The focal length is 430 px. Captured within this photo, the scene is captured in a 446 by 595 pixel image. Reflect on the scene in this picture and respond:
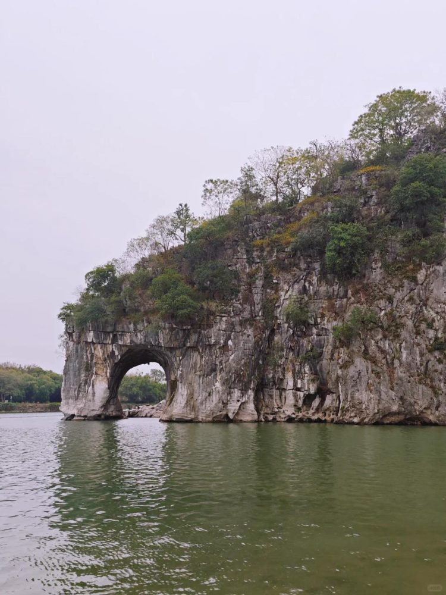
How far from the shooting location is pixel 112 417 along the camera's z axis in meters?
52.2

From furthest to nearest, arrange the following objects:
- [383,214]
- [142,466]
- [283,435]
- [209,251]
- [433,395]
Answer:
[209,251] → [383,214] → [433,395] → [283,435] → [142,466]

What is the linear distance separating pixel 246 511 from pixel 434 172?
34861mm

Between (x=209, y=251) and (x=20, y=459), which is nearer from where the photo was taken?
(x=20, y=459)

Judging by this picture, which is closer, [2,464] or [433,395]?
[2,464]

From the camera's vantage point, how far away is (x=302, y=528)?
8.41m

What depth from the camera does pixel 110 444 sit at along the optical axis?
76.6 feet

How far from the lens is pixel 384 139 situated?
153 ft

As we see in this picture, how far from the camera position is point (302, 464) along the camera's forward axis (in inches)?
605

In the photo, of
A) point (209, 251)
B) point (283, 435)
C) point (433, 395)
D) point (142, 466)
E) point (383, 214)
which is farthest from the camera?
point (209, 251)

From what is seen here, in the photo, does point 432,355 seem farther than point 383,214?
No

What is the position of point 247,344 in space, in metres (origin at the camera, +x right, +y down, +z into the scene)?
(2.31, 4.53, 41.59)

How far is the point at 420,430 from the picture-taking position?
92.9 feet

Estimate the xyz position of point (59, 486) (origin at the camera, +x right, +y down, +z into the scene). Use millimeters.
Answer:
(-4796, 5547, 12766)

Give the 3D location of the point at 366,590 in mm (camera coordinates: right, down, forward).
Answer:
(1913, 3918, 5812)

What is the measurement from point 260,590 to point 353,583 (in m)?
1.30

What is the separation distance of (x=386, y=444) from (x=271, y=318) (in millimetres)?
22358

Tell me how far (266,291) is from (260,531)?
35.8m

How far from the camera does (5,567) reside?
693cm

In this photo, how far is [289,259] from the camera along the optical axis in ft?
143

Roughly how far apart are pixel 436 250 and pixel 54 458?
31410 millimetres

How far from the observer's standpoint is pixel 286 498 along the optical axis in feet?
35.2

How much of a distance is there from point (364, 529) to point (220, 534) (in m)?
2.73
